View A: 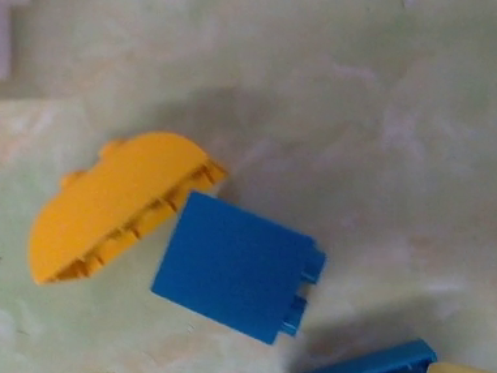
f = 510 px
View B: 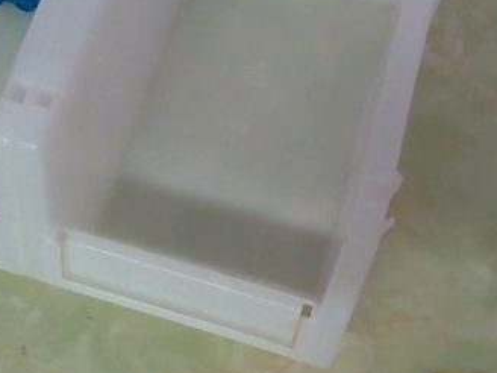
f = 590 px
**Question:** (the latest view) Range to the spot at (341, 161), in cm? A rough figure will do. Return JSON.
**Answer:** {"value_cm": 26}

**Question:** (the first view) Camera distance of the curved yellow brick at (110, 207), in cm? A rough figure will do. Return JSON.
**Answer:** {"value_cm": 15}

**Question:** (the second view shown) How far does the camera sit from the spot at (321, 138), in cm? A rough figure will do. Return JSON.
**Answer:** {"value_cm": 27}

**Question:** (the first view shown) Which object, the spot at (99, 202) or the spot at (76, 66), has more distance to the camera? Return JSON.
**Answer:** {"value": "spot at (76, 66)"}

